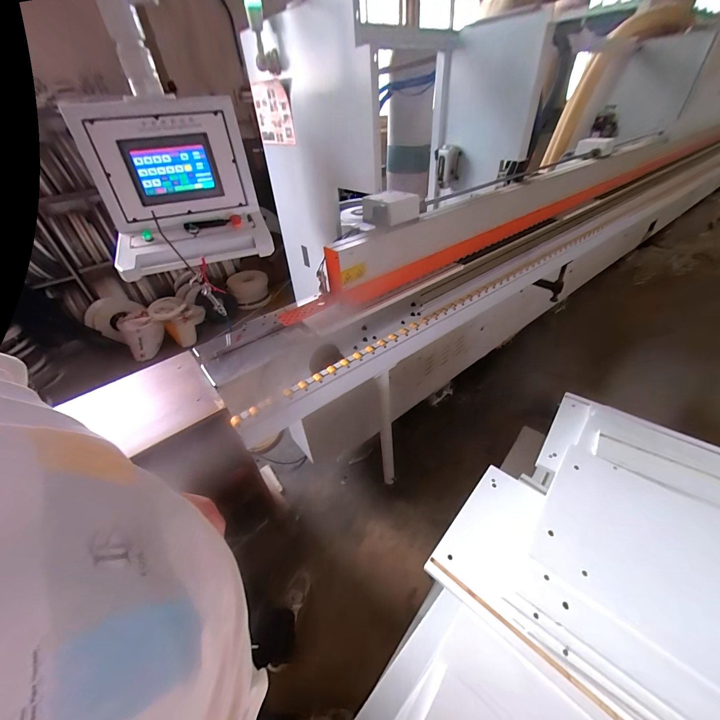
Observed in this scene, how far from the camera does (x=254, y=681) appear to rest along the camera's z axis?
41.9cm

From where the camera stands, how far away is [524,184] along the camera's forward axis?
1.482 m

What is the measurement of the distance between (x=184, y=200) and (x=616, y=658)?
1.596m

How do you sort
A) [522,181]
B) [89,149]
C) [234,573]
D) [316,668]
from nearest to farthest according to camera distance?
[234,573] → [89,149] → [316,668] → [522,181]

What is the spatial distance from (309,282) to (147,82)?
2.927 feet

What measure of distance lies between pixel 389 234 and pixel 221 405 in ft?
2.832

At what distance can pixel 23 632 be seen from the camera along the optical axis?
0.160m

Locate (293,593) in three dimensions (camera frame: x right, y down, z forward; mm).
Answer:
(-256, 895, 1211)

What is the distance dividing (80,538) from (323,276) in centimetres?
99.0

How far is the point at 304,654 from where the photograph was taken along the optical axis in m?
1.106

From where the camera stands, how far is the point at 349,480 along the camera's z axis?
1623 millimetres

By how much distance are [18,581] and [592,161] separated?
7.794 ft

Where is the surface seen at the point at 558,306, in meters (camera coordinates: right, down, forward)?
(1.546, -0.419, 2.456)

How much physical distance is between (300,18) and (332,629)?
1987 mm

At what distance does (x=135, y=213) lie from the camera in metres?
1.051

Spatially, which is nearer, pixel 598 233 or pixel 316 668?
pixel 316 668

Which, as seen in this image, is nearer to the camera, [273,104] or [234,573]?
[234,573]

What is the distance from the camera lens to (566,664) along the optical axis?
55.2 cm

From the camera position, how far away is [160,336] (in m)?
2.424

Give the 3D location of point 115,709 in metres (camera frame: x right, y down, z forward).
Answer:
(-0.134, 0.191, 0.173)

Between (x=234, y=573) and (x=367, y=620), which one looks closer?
(x=234, y=573)

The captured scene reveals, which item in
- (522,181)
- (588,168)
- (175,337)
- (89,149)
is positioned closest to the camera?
(89,149)

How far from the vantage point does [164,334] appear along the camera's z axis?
7.887ft
